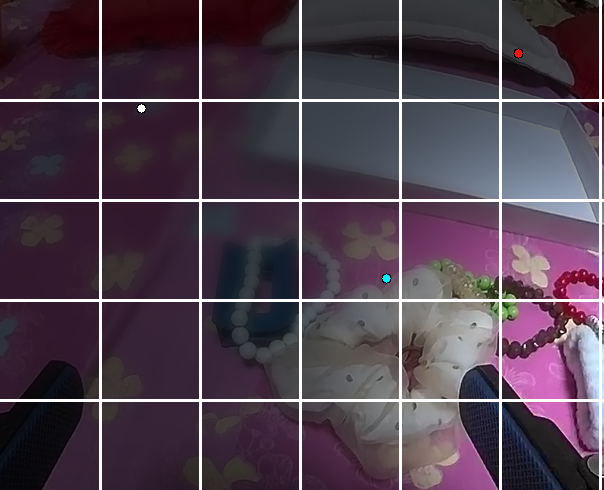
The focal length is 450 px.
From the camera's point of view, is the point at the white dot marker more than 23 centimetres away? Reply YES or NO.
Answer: YES
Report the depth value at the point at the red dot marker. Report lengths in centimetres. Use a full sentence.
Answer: The point at the red dot marker lies at roughly 51.8 centimetres from the camera.
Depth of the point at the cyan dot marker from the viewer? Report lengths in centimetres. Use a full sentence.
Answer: As far as I can tell, the point at the cyan dot marker is 31.0 centimetres from the camera.
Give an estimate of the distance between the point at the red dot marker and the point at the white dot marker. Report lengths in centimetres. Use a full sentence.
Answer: The estimated distance from the point at the white dot marker to the point at the red dot marker is 47.6 centimetres.
